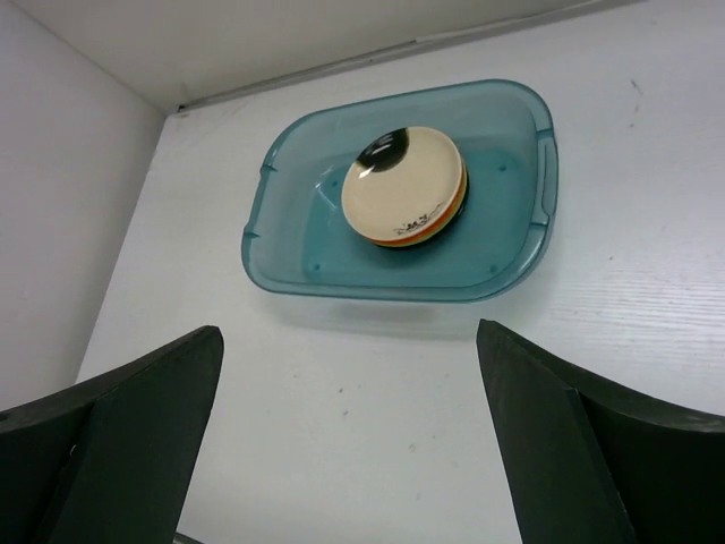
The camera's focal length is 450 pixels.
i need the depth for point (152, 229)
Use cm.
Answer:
81.2
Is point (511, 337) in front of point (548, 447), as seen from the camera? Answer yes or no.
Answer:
no
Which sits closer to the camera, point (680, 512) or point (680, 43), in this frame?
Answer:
point (680, 512)
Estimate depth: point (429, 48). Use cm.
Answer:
65.0
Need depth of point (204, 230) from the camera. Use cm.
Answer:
74.0
